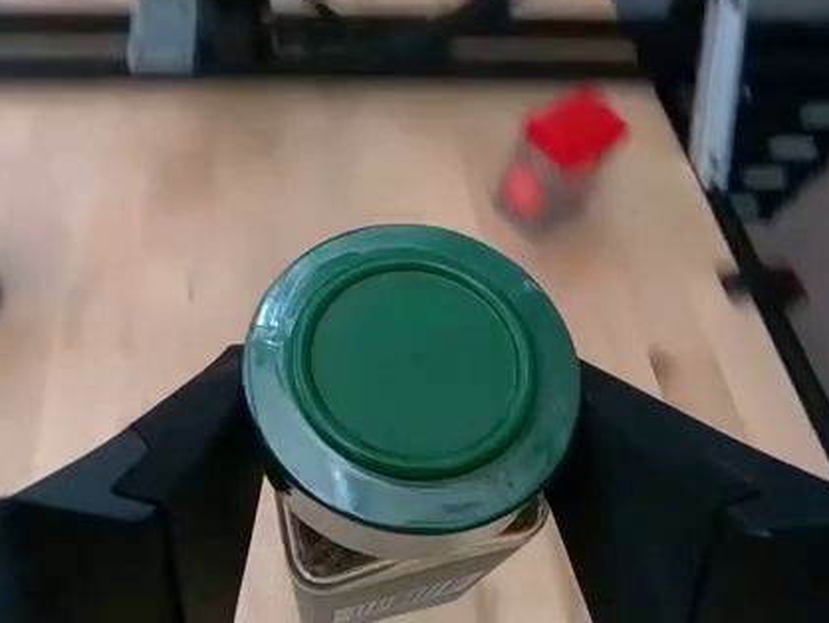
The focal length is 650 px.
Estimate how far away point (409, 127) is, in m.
0.51
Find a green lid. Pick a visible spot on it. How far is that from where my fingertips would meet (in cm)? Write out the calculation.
Where the fingertips would meet: pixel (395, 384), depth: about 11.0 cm
Green lid: pixel (417, 391), depth: about 8.2 cm
Forward = object depth - fingertip depth = 8.2 - 11.0 = -2.8 cm
Right of the fingertips: about 0.0 cm
Down from the fingertips: about -0.4 cm
Total distance = sqrt(forward^2 + right^2 + down^2) = sqrt((-2.8)^2 + 0.0^2 + (-0.4)^2) = 2.8 cm
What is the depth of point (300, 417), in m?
0.08
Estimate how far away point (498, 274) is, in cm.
9.1
